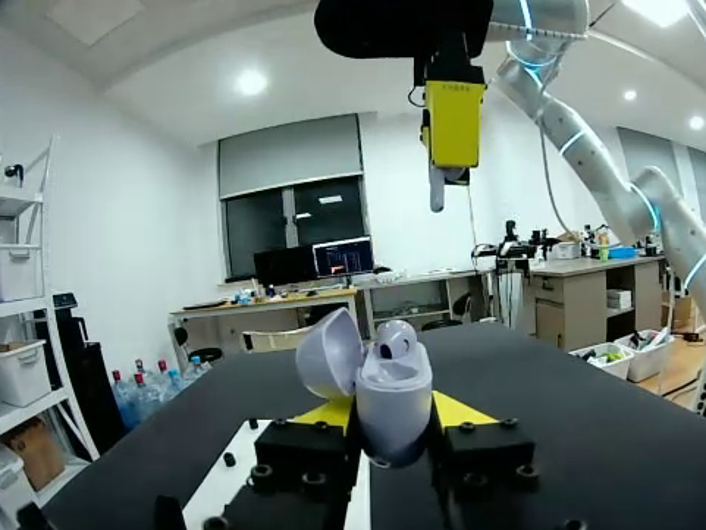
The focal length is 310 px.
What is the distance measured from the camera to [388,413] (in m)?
0.087

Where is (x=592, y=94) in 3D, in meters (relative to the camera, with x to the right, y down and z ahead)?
(2.332, -1.795, 2.068)

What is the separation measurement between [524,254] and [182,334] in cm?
266.4

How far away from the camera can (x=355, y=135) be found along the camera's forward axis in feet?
9.897

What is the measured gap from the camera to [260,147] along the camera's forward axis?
3.115m

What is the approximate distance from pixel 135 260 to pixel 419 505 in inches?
103.29

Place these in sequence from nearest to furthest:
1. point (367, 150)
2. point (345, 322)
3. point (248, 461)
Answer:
point (345, 322) → point (248, 461) → point (367, 150)

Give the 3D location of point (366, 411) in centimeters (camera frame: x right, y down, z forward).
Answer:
(0.3, 4.7, 9.1)

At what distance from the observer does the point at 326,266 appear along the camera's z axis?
8.975 ft

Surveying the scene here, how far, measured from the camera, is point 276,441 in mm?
74

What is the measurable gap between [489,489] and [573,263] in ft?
7.709

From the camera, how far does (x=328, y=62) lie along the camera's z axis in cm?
199.0

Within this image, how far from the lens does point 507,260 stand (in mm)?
2014

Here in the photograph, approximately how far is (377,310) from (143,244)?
86.44 inches

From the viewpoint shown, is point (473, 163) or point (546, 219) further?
point (546, 219)

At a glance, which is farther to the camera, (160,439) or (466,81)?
(160,439)

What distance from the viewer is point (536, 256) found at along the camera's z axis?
197.2 centimetres

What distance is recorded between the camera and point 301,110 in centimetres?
275.2

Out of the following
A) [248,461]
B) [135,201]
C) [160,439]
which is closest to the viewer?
[248,461]

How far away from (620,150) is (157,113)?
5.169 m

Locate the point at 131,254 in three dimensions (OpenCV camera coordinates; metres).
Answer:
(-1.787, -0.101, 2.011)

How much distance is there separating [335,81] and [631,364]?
2935 millimetres

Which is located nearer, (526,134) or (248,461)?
(248,461)
